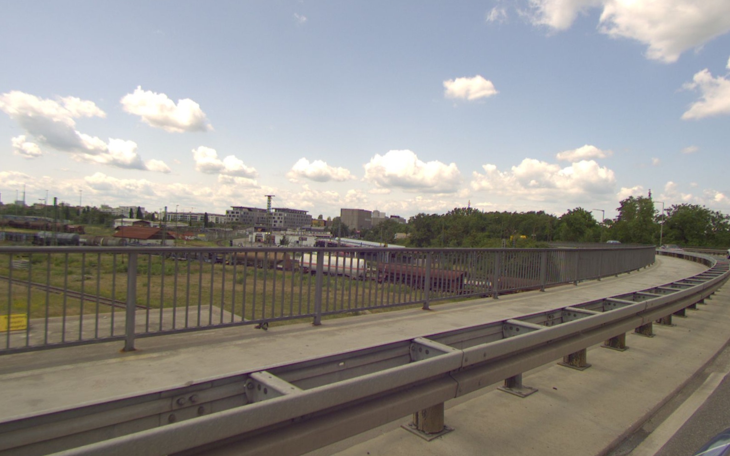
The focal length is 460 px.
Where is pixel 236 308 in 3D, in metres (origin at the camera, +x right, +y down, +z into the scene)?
(-13.90, 8.33, 48.16)

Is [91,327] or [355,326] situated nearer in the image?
[91,327]

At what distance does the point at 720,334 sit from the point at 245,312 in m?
43.3

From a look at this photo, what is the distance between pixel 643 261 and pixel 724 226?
79.2 m

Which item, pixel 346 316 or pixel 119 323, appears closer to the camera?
pixel 119 323

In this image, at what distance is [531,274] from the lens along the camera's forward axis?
34.3 feet

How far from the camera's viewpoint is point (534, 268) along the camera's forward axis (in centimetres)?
1060

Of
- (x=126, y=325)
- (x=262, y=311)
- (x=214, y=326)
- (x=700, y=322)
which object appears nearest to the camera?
(x=700, y=322)

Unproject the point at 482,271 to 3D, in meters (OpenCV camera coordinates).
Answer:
(2.22, 0.81, 8.83)

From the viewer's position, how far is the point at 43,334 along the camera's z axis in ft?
110

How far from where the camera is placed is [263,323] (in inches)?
1683

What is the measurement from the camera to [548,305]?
8.77 meters

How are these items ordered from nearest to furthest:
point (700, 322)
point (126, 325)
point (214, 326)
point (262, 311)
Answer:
point (700, 322) < point (126, 325) < point (214, 326) < point (262, 311)

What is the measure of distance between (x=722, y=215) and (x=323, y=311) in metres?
74.8

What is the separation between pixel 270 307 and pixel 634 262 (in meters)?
38.7

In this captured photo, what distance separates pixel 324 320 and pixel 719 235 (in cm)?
7723

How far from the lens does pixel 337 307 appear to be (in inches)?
2076

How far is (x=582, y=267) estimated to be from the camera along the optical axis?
13031mm

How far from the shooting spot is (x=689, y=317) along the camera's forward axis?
28.1ft

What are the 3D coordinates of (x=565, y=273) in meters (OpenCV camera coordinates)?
(5.10, 1.13, 12.02)

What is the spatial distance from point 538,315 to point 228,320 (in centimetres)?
3989

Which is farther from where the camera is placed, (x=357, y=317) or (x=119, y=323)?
(x=357, y=317)

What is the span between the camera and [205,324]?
3986 cm
